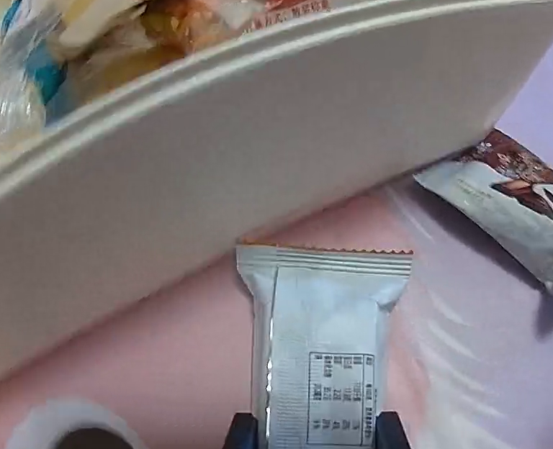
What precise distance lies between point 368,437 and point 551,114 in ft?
0.509

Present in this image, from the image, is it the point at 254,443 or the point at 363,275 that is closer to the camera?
the point at 254,443

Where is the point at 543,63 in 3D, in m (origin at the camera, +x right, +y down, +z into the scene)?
(0.125, -0.085, 0.177)

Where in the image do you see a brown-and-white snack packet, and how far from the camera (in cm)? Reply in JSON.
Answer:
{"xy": [535, 217], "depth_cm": 12.6}

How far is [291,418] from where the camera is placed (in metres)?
0.106

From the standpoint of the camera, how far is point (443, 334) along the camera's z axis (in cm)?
12.6

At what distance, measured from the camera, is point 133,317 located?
0.441ft

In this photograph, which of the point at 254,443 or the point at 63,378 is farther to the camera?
the point at 63,378

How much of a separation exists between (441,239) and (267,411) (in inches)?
3.12

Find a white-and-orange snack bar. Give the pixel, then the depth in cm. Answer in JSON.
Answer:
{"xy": [322, 332], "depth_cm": 11.7}

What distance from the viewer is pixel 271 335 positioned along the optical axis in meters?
0.118

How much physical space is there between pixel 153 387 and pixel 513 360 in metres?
0.114

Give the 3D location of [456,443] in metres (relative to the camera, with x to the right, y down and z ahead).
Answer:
(0.053, 0.063, 0.111)

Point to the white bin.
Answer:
[240,116]

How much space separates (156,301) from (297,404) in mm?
57

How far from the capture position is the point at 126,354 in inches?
5.12

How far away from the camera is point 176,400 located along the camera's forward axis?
0.123 metres

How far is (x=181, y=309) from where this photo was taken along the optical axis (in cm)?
13.4

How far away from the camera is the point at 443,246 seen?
0.139 metres
